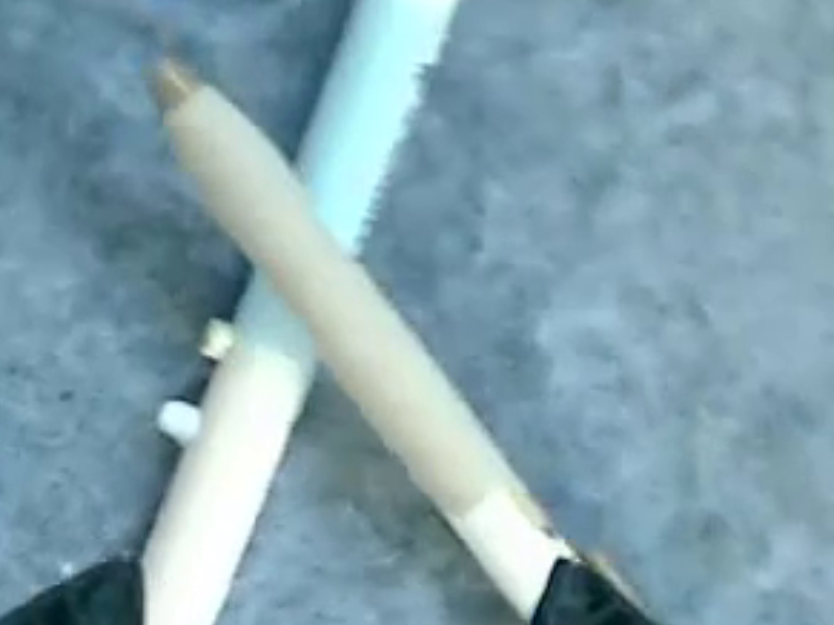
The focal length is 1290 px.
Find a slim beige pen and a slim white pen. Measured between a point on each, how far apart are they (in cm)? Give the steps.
Slim beige pen: at (425, 411), depth ≈ 16.9 cm
Slim white pen: at (359, 127), depth ≈ 17.2 cm
Difference in the image plane ≈ 3.9 cm
Depth difference = 17.2 − 16.9 = 0.3 cm
Total distance = √(difference in the image plane² + depth difference²) = √(3.9² + 0.3²) = 3.9 cm
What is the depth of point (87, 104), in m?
0.17
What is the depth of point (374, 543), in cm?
18.5
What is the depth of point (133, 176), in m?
0.18
